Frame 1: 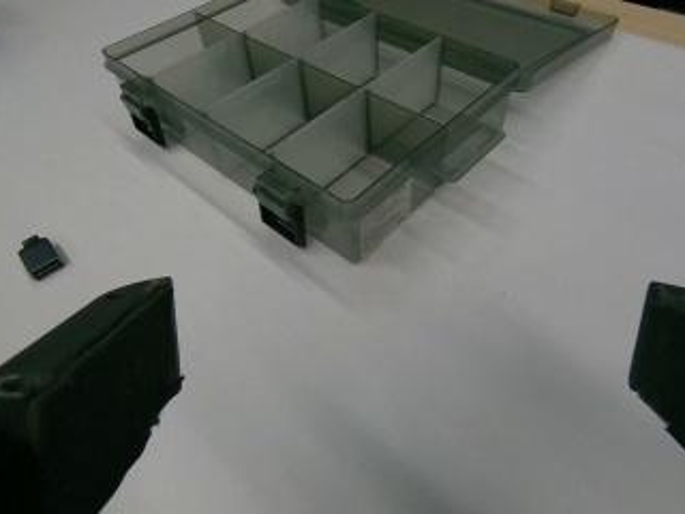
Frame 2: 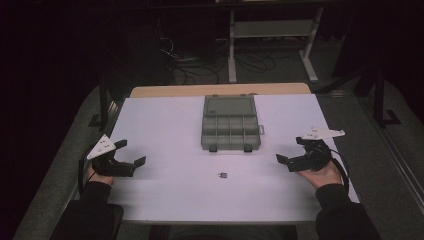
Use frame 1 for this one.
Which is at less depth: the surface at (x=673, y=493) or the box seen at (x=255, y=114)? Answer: surface at (x=673, y=493)
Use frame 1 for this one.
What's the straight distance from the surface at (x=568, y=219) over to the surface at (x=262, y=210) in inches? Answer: 5.7
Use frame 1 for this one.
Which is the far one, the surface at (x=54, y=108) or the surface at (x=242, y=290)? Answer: surface at (x=54, y=108)
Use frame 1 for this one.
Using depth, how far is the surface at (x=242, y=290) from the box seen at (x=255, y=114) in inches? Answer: 3.9
